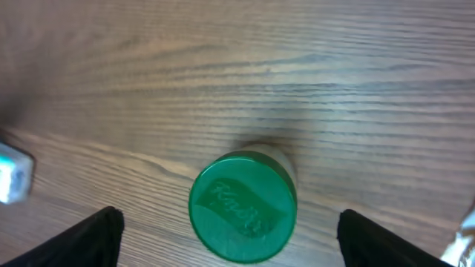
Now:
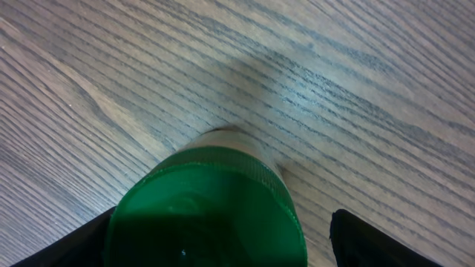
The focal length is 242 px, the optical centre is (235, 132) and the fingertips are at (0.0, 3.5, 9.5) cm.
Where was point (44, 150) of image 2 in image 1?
[146, 209]
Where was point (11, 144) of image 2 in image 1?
[128, 214]
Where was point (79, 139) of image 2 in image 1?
[161, 194]
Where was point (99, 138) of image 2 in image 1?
[172, 187]
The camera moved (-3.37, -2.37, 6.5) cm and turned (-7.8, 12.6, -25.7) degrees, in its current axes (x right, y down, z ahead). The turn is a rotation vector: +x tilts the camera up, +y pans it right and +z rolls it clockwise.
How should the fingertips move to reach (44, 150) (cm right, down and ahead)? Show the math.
Match in image 1: (146, 209)
Lens distortion: small
Without the rotation = (146, 209) rotated by (7.8, -12.6, 25.7) degrees = (63, 120)
Shift in y = 120 - 150 = -30 px
Pixels from centre = 120 - 132 = -12 px
Depth = (focal length * move down - pixels from centre * move ahead) / shift = (242 * (-2.37) - (-12) * 6.5) / (-30) = (-573.54 - (-78)) / (-30) = -495.54 / (-30) = 16.5 cm
Right of the camera ~ -13.2 cm
Down from the camera ~ 1.2 cm
Offset = (right, down, depth) - fingertips = (-13.2, 1.2, 16.5) - (0.0, 3.5, 9.5) = (-13.2, -2.3, 7.0) cm
Is that point where the fingertips would close? no
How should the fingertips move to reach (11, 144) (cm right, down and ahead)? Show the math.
Match in image 1: (128, 214)
Lens distortion: small
Without the rotation = (128, 214) rotated by (7.8, -12.6, 25.7) degrees = (39, 116)
Shift in x = 39 - 11 = 28 px
Pixels from centre = 39 - 235 = -196 px
Depth = (focal length * move right - pixels from centre * move ahead) / shift = (242 * (-3.37) - (-196) * 6.5) / 28 = (-815.54 - (-1274)) / 28 = 458.46 / 28 = 16.4 cm
Right of the camera ~ -15.4 cm
Down from the camera ~ 0.8 cm
Offset = (right, down, depth) - fingertips = (-15.4, 0.8, 16.4) - (0.0, 3.5, 9.5) = (-15.4, -2.7, 6.9) cm
Is that point where the fingertips would close? no
